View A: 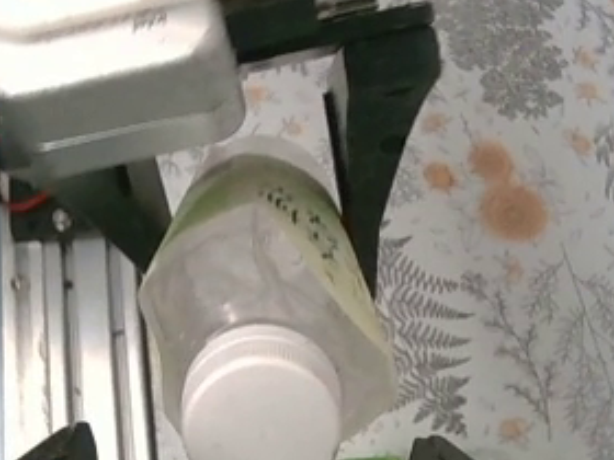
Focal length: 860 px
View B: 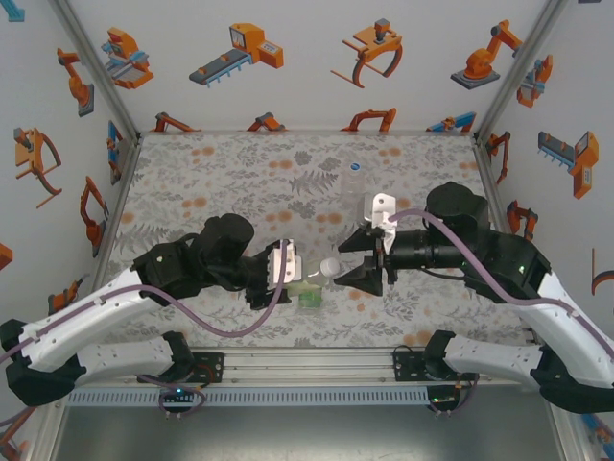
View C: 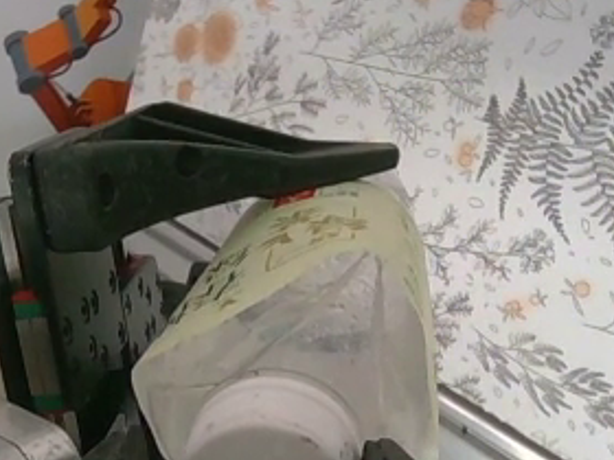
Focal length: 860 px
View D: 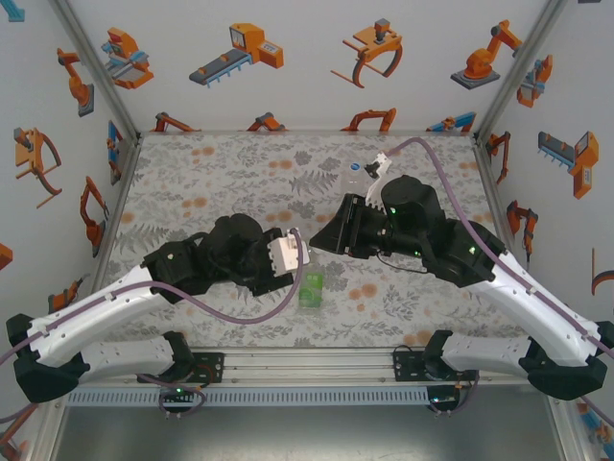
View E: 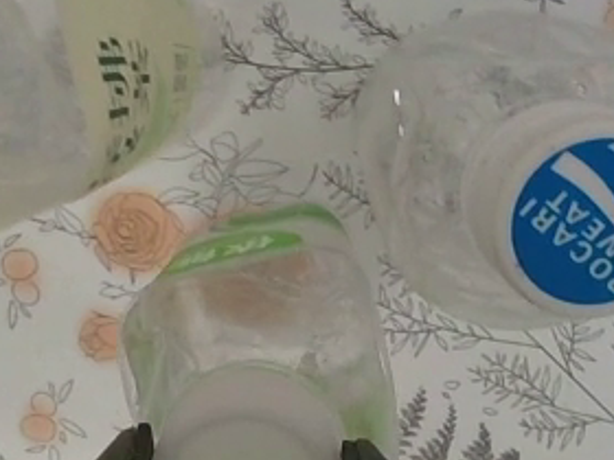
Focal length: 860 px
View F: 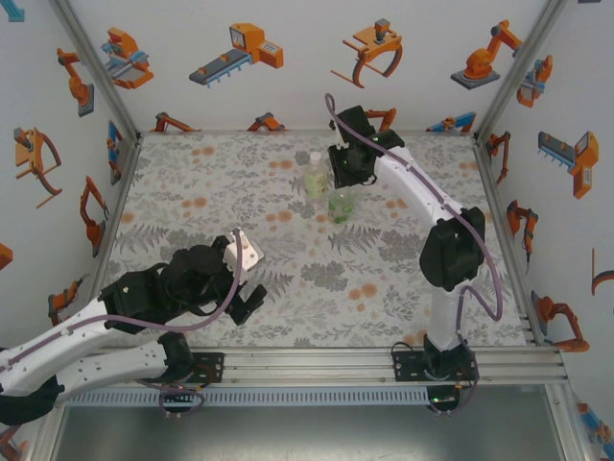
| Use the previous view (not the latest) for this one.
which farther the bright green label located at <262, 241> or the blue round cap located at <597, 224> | The bright green label. |
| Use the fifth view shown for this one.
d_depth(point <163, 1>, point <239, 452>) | 37 millimetres. |
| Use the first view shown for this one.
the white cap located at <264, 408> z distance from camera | 149 millimetres. |
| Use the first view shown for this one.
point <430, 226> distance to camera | 595 millimetres. |
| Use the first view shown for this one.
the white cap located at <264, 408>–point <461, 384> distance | 412 millimetres. |
